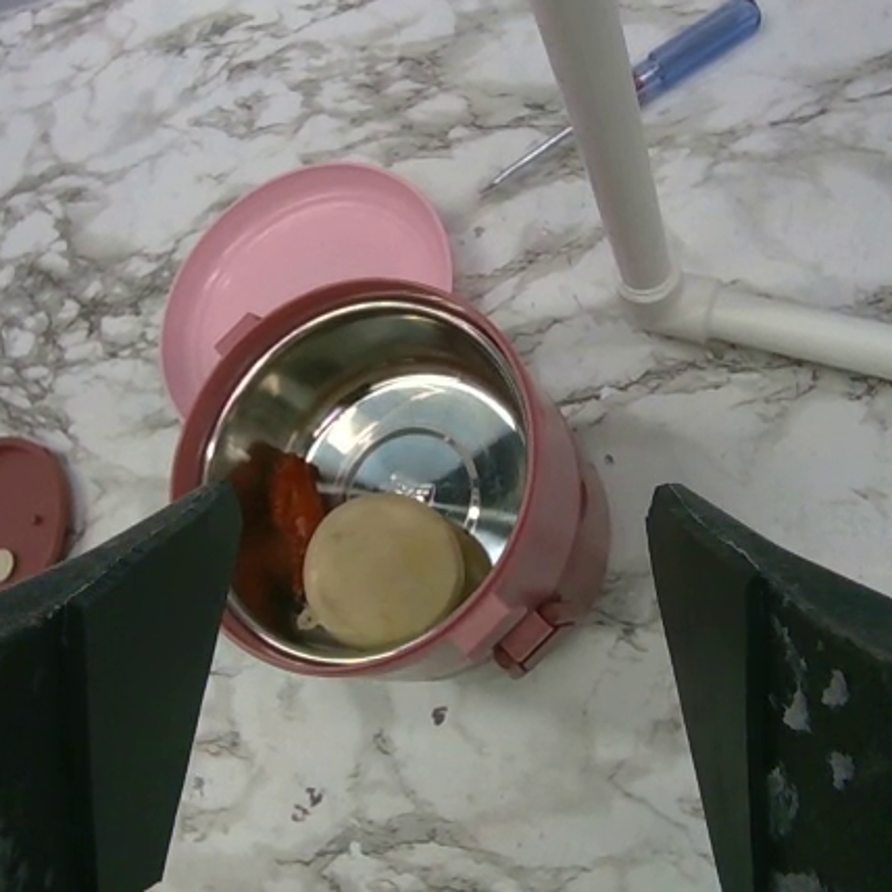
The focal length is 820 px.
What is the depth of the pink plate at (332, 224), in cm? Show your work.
Real size ≈ 19.1 cm
Opposite edges: (163, 328), (429, 202)
Size in the image = √((429 − 163)² + (328 − 202)²) = 294 px
Depth = focal length × real size ÷ size in the image = 820 × 19.1 ÷ 294 = 53.3 cm
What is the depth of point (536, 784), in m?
0.386
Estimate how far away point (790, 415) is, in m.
0.404
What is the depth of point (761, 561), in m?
0.101
